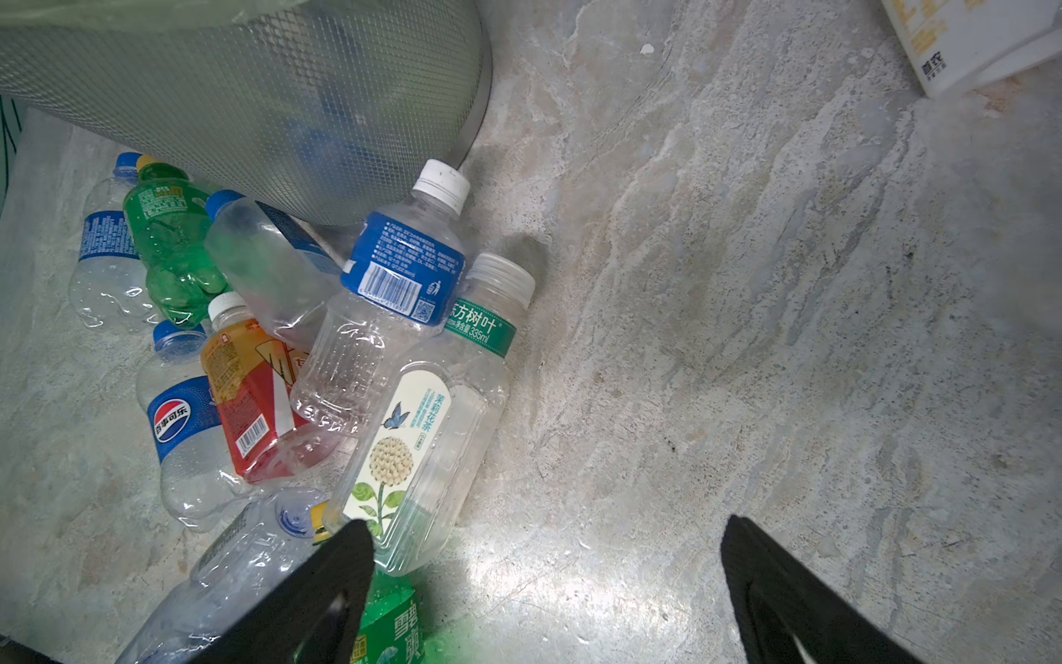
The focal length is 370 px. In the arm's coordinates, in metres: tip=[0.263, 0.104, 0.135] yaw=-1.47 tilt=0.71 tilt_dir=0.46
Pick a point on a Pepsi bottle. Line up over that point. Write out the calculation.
Pepsi bottle: at (204, 485)
Going straight down, the gripper lands at: (606, 462)
Error right in the image ≈ -0.244 m
Error up in the image ≈ -0.014 m
Image right, in the arm's axes = (cos(yaw), sin(yaw)) = (cos(-1.47), sin(-1.47)) = (0.101, -0.995)
Image up, in the arm's axes = (-sin(yaw), cos(yaw)) = (0.995, 0.101)
Move = error right × image right + error up × image up = -0.244 × (0.101, -0.995) + (-0.014) × (0.995, 0.101) = (-0.039, 0.241) m
Target = tip + move = (0.263, 0.104) + (-0.039, 0.241) = (0.224, 0.345) m
Length of the move = √((-0.039)² + 0.241²) = 0.244 m
Lined up to begin with (within 0.02 m)? 0.244 ≥ 0.02, so no
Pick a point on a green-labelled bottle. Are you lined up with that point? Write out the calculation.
Green-labelled bottle: at (167, 217)
Going straight down, the gripper lands at: (606, 462)
Error right in the image ≈ -0.320 m
Error up in the image ≈ 0.165 m
Image right, in the arm's axes = (cos(yaw), sin(yaw)) = (cos(-1.47), sin(-1.47)) = (0.101, -0.995)
Image up, in the arm's axes = (-sin(yaw), cos(yaw)) = (0.995, 0.101)
Move = error right × image right + error up × image up = -0.320 × (0.101, -0.995) + 0.165 × (0.995, 0.101) = (0.132, 0.335) m
Target = tip + move = (0.263, 0.104) + (0.132, 0.335) = (0.395, 0.439) m
Length of the move = √(0.132² + 0.335²) = 0.360 m
Lined up (within 0.02 m)? 0.360 ≥ 0.02, so no
